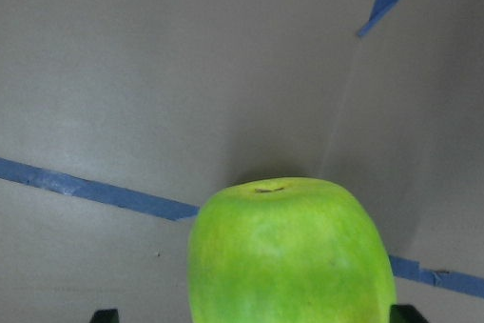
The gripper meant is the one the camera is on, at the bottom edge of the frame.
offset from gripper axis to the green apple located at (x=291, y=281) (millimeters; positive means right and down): (12, -19)
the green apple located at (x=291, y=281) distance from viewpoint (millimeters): 144
